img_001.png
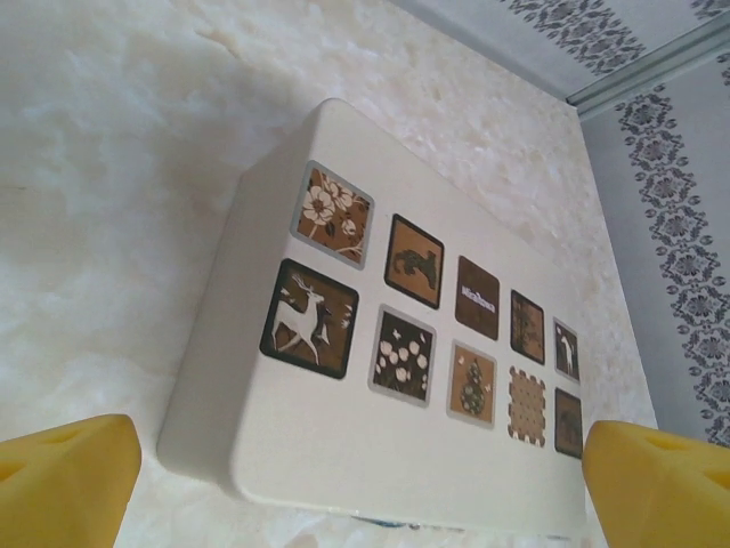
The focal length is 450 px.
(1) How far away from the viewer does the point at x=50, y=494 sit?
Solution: 0.069 m.
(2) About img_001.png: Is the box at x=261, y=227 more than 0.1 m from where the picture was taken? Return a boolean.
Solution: True
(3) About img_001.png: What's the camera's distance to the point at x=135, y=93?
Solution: 0.238 m.
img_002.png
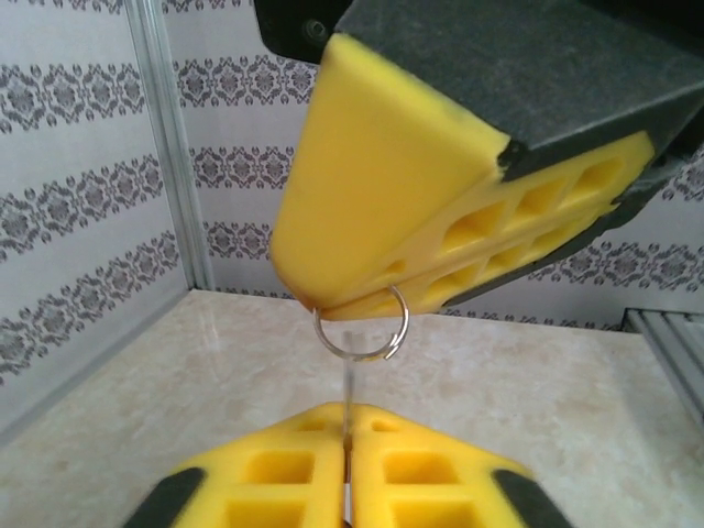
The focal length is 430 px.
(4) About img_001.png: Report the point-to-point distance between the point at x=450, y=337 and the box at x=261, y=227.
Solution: 0.107 m.
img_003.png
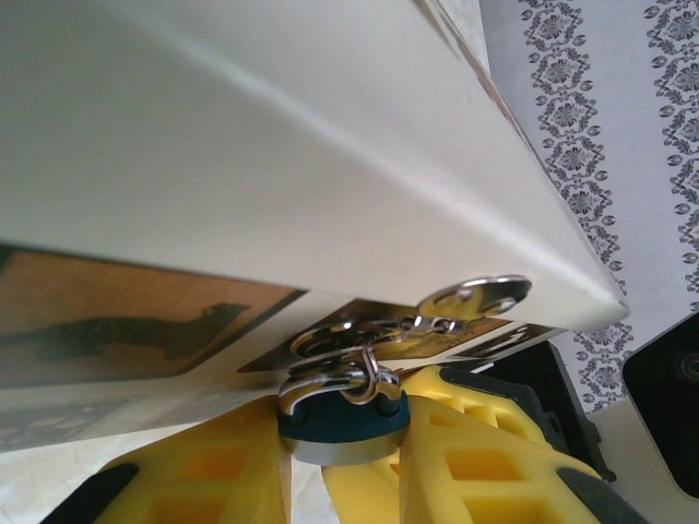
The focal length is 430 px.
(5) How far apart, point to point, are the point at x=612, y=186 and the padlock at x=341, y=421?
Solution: 0.602 m.
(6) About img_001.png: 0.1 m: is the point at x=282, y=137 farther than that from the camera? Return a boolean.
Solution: True
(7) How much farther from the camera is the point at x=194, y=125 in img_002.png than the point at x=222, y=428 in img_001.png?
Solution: 0.558 m.
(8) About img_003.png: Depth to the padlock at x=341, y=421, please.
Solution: 0.075 m.
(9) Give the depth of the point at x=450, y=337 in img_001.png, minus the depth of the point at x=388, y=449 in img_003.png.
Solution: 0.148 m.
